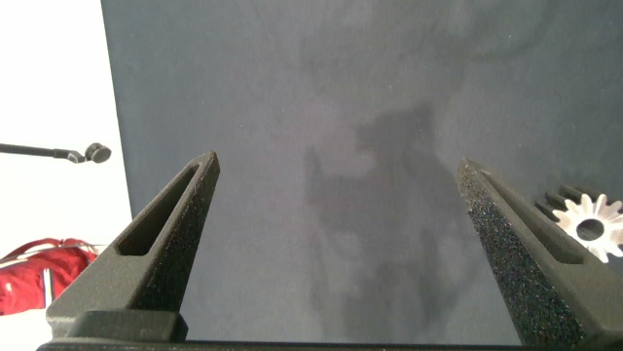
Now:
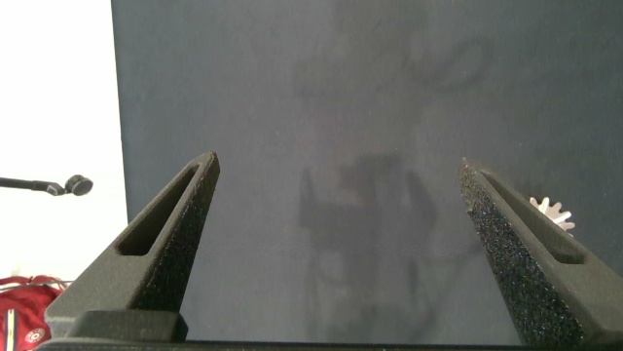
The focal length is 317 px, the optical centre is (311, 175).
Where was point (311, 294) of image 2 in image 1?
[321, 286]
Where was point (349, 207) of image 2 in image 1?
[364, 195]
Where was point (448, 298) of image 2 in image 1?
[471, 297]
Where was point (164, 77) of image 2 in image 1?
[157, 46]
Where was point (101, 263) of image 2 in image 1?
on the gripper
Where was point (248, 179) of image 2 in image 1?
[252, 162]
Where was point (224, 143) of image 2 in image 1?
[225, 122]
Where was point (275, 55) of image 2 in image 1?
[280, 17]
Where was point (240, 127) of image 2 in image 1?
[242, 103]
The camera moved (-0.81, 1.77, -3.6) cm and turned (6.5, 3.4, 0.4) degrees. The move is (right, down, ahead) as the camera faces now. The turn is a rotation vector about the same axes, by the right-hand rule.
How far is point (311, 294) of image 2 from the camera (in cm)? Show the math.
In image 1: (321, 286)
Lens distortion: small
Corrected for the turn = (321, 286) rotated by (-6.5, -3.4, -0.4) degrees = (303, 328)
Parallax in y = 328 - 294 = 34 px
Pixels from centre = 328 - 175 = 153 px
Depth = (focal length × move down - pixels from centre × move ahead) / parallax = (317 × 1.77 - 153 × (-3.6)) / 34 = (561.09 - (-550.8)) / 34 = 1111.89 / 34 = 32.7 cm
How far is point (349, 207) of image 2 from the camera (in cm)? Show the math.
In image 1: (364, 195)
Lens distortion: small
Corrected for the turn = (364, 195) rotated by (-6.5, -3.4, -0.4) degrees = (346, 231)
Parallax in y = 231 - 207 = 24 px
Pixels from centre = 231 - 175 = 56 px
Depth = (focal length × move down - pixels from centre × move ahead) / parallax = (317 × 1.77 - 56 × (-3.6)) / 24 = (561.09 - (-201.6)) / 24 = 762.69 / 24 = 31.8 cm
